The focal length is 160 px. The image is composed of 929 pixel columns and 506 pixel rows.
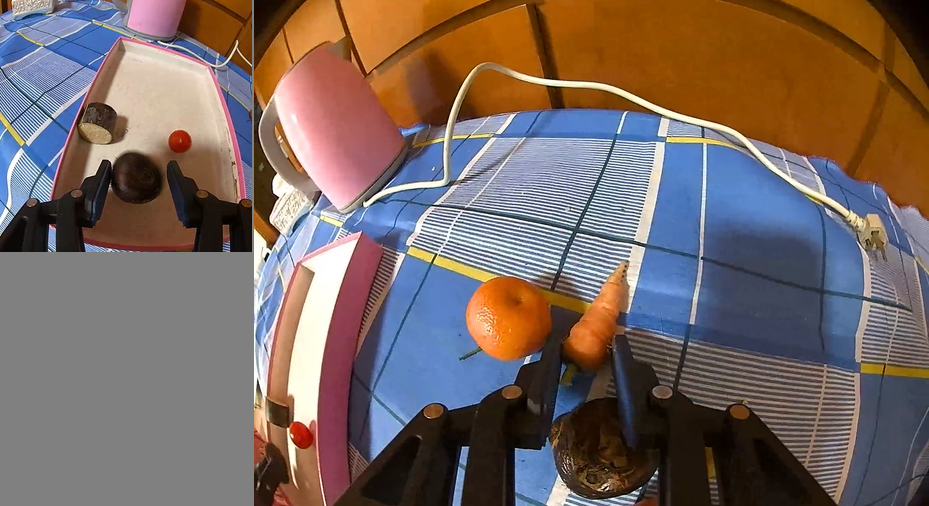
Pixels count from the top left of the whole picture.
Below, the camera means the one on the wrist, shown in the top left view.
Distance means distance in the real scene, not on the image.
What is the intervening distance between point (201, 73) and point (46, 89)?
27.7 centimetres

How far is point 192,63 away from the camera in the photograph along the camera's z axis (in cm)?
26.4

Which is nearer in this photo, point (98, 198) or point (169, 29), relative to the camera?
point (98, 198)

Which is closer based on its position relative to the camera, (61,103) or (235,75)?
(61,103)

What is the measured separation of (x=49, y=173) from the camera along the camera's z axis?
0.444 ft

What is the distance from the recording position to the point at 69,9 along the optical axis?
423 mm

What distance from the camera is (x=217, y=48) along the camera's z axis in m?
0.410

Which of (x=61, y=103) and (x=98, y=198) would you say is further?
(x=61, y=103)

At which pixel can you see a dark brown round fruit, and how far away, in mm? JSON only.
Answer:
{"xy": [136, 178], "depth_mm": 104}

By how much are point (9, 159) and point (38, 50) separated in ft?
0.746

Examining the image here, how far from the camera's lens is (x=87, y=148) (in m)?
0.157

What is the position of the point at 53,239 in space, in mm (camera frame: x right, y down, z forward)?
(-83, 126, 124)

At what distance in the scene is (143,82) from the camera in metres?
0.233

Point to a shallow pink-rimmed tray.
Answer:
(220, 88)

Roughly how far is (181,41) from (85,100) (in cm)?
36.2

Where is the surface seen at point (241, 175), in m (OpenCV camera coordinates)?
(0.132, 0.059, 0.137)

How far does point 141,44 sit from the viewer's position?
26.2 cm

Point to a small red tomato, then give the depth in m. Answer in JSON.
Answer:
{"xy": [179, 140], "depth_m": 0.157}

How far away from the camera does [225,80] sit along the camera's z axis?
0.994 feet

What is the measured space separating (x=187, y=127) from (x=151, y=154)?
70mm
